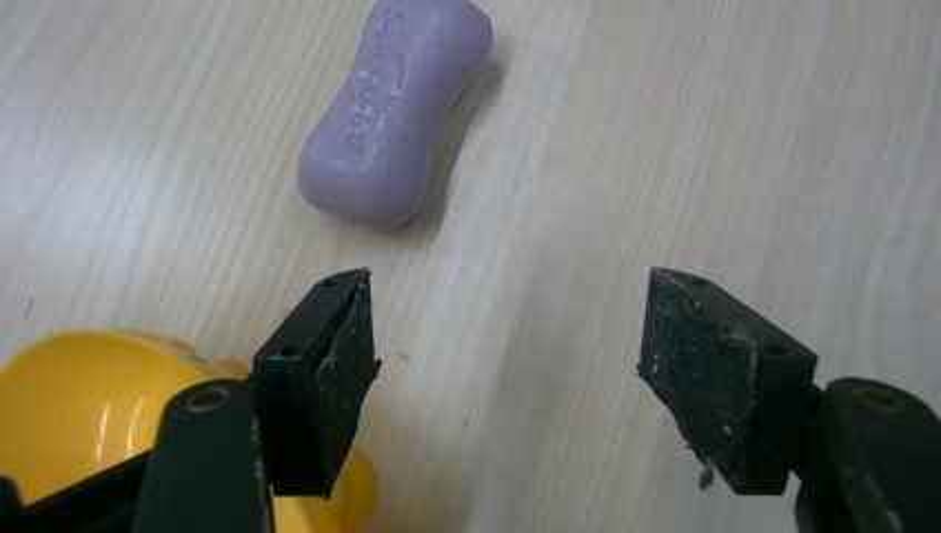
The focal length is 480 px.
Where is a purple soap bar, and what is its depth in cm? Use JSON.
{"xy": [396, 107], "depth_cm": 16.7}
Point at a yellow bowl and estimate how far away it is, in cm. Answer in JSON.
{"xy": [85, 405], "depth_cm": 15.8}
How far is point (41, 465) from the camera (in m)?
0.15
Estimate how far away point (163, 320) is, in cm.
20.2
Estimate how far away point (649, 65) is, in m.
0.18
